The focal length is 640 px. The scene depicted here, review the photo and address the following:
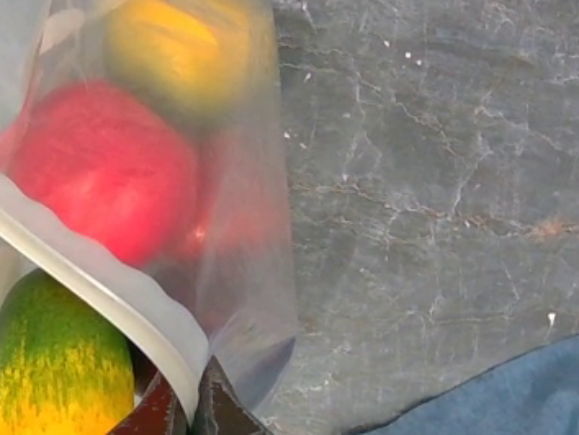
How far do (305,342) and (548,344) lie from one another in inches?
6.14

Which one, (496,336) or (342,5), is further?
(496,336)

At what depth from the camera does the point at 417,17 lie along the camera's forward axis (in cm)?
36.6

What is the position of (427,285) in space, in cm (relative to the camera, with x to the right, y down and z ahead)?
(8.1, 4.1, 39.4)

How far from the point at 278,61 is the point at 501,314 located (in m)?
0.20

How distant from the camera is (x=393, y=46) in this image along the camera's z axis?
0.37 meters

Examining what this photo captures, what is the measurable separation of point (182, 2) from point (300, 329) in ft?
0.63

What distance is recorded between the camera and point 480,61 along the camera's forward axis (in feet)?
1.24

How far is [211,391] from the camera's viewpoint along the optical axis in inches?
4.50

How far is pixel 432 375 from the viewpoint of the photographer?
0.41 m

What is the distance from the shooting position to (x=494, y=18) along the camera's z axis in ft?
1.23

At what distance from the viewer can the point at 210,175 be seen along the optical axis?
34.0cm

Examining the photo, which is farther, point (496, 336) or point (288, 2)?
point (496, 336)

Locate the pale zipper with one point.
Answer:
(43, 247)

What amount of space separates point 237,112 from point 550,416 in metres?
0.26

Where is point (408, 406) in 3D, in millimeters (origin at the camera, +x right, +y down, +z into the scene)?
(74, 119, 405)

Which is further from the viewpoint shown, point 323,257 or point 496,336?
point 496,336

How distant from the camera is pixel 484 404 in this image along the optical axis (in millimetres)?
404
